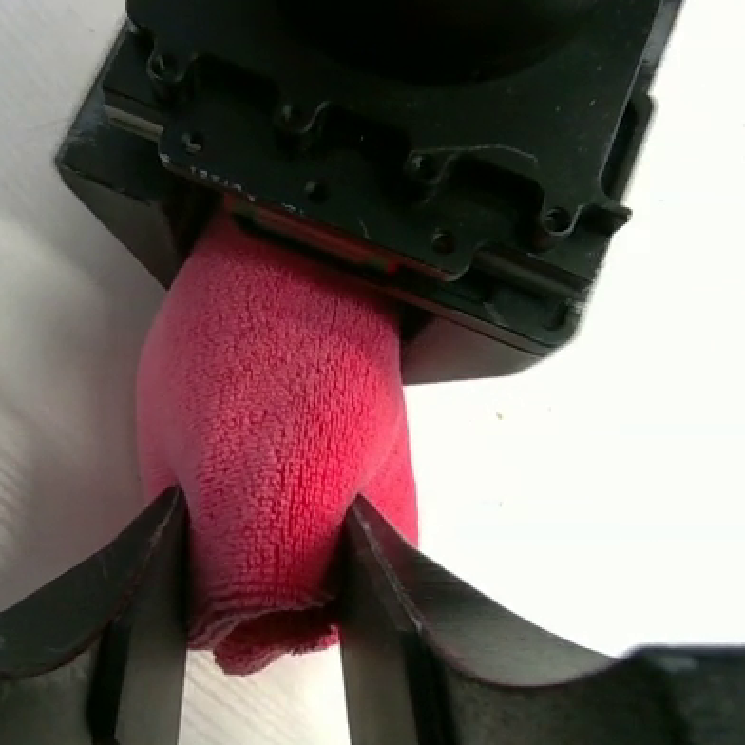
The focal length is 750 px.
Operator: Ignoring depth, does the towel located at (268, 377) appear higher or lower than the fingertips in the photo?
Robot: higher
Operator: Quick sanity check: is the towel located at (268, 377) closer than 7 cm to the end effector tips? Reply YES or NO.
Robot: YES
